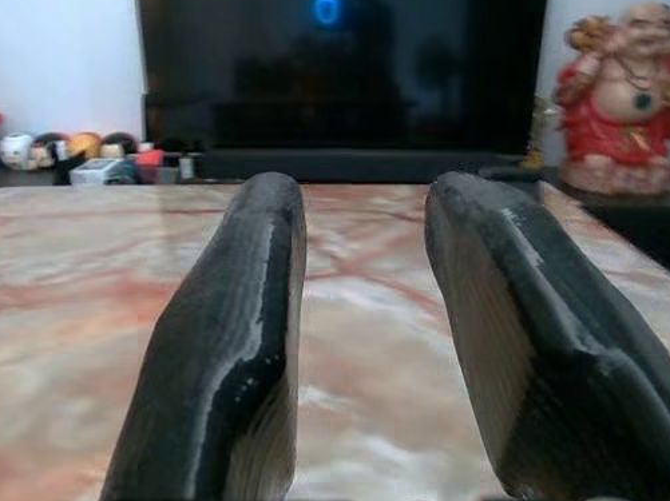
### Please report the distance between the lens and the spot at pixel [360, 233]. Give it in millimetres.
549mm.

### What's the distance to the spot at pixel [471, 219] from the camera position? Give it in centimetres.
7.8cm.

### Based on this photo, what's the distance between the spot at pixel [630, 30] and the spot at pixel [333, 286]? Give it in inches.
43.5in.

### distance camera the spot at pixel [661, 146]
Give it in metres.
1.244m.

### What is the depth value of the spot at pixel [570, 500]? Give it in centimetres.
7.3cm.

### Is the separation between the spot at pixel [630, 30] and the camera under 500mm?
No.

